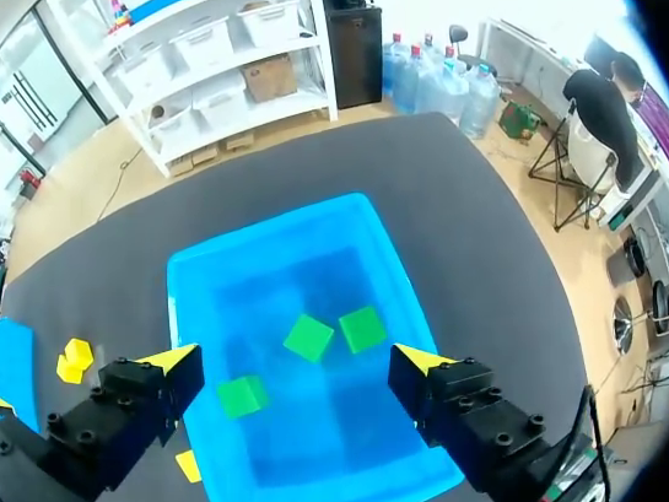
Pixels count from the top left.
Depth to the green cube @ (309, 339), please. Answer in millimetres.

189

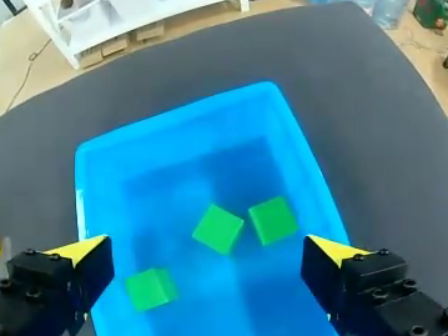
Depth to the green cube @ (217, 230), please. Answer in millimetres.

189

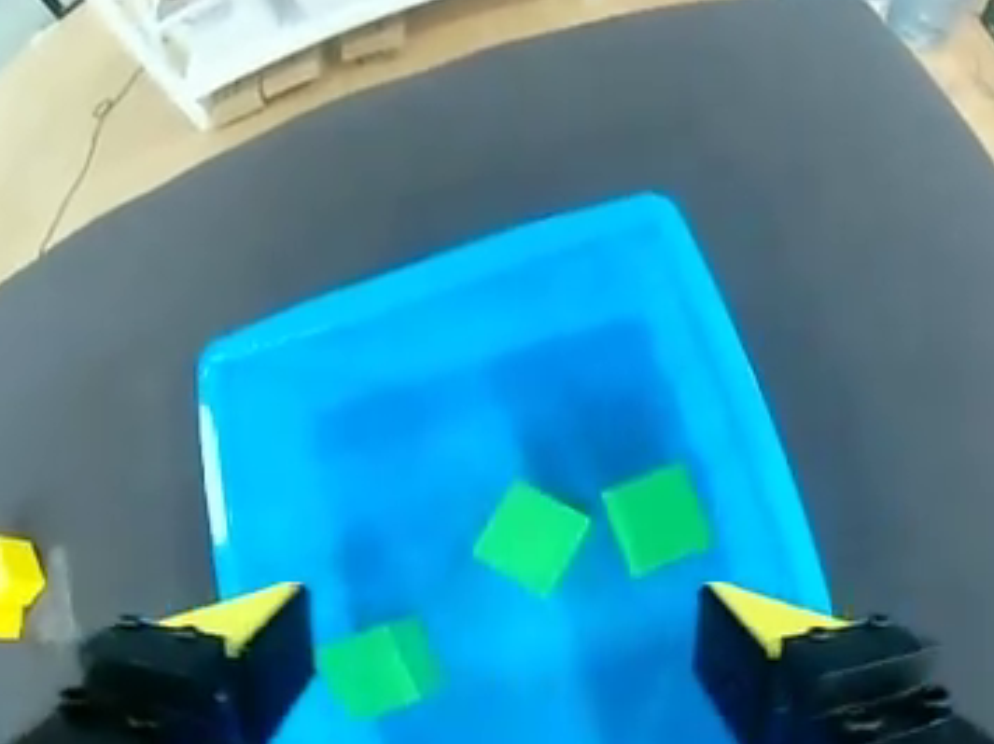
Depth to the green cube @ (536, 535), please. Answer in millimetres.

189

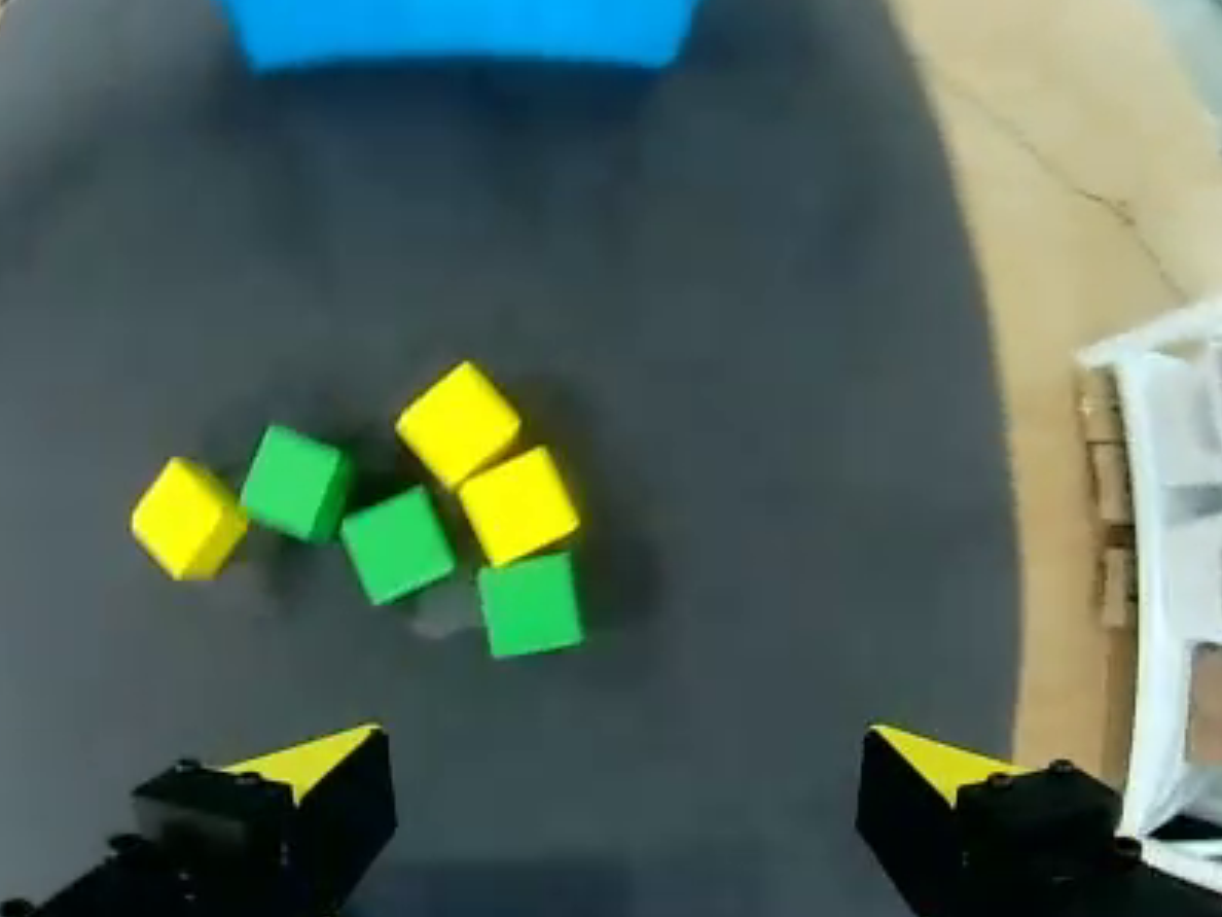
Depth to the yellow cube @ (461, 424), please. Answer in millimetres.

206

